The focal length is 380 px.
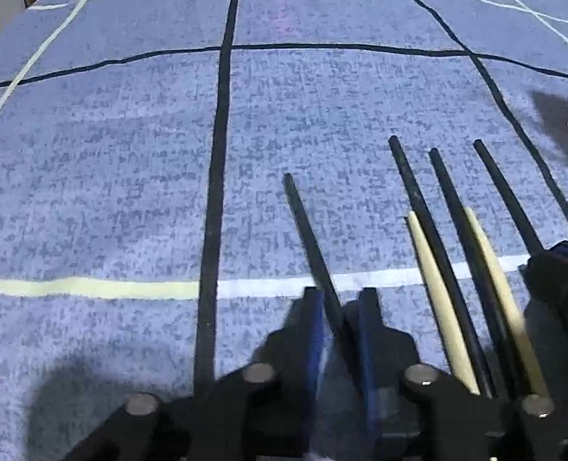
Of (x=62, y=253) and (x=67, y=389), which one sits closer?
(x=67, y=389)

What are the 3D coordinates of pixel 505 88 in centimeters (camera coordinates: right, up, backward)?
(14.0, 9.0, -20.1)

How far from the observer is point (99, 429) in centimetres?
6.3

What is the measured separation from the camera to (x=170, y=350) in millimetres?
118

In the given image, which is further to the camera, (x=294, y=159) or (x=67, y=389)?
(x=294, y=159)

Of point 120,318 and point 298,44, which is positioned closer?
point 120,318

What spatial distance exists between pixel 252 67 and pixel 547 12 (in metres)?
0.387

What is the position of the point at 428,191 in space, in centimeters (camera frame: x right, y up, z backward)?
(6.2, 1.6, -15.5)

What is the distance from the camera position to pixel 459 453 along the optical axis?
54mm

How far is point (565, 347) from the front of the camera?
111mm

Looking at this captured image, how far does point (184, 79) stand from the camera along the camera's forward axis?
20.2cm

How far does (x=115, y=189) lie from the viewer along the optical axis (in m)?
0.156

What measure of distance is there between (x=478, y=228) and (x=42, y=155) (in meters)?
0.211

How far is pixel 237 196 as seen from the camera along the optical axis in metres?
0.154

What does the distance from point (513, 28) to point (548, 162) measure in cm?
19.5

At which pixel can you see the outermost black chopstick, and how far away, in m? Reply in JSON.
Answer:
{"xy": [306, 222], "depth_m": 0.147}

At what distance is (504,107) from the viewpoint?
0.627 ft

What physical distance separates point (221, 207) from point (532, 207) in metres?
0.139
